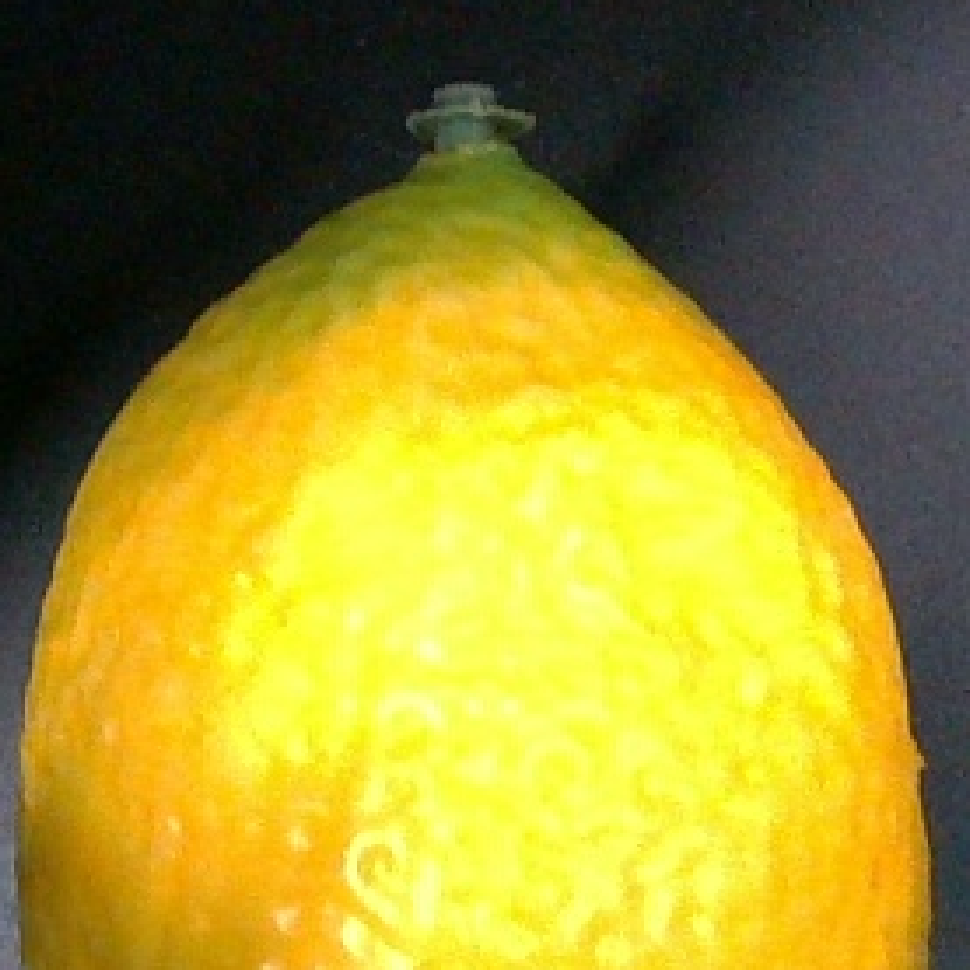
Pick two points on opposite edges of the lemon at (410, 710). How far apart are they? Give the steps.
Physical size ≈ 5.4 cm
Endpoints: (26, 710), (908, 710)
Size in the image = 908 - 26 = 882 px
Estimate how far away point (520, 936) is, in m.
0.071
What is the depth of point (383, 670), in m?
0.072
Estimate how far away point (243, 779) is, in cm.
7.4
